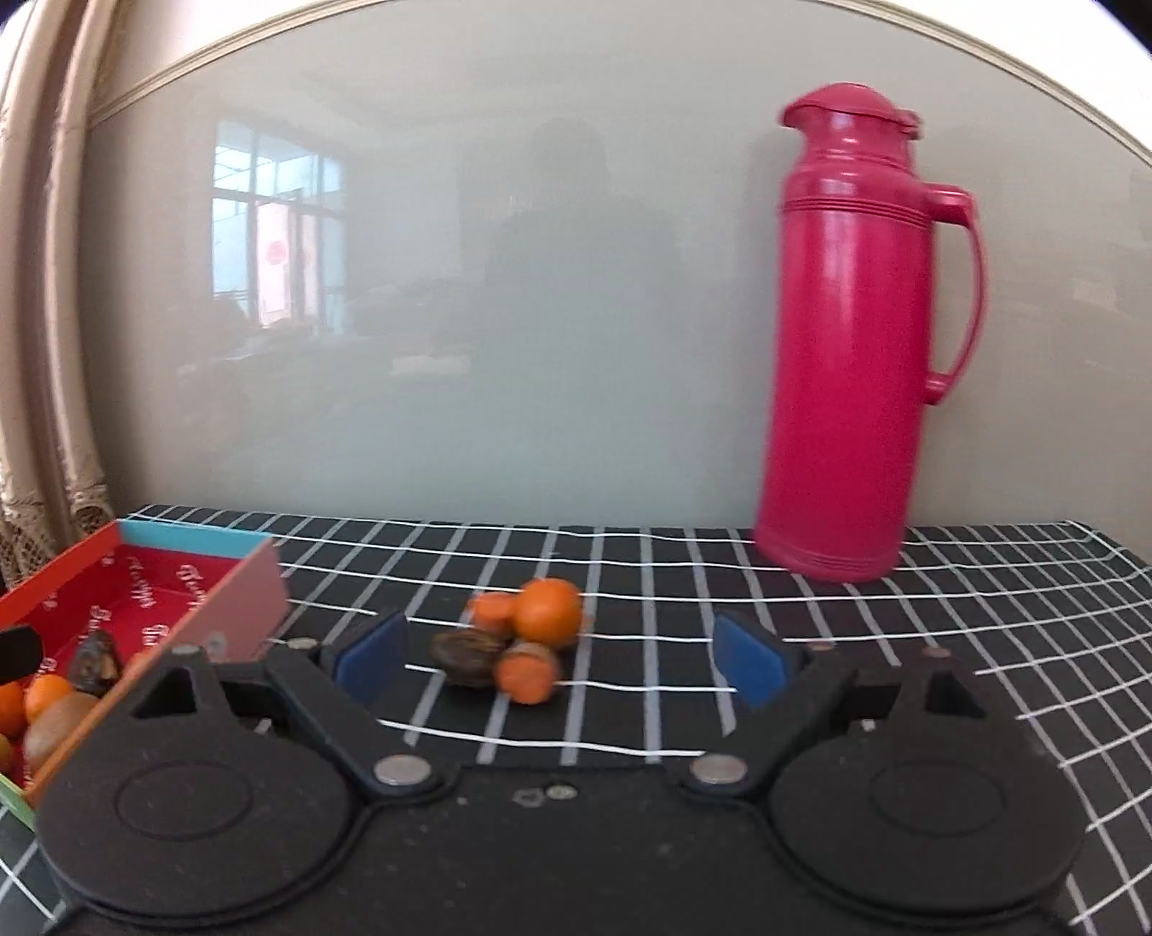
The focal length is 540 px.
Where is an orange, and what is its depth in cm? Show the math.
Location: (549, 612)
Endpoints: (516, 607), (582, 617)
Apparent size = √((582 - 516)² + (617 - 607)²) = 67 px
True size ≈ 3.8 cm
Depth = focal length × true size / apparent size = 540 × 3.8 / 67 = 30.6 cm
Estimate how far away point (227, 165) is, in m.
0.42
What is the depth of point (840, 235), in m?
0.31
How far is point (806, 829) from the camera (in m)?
0.04
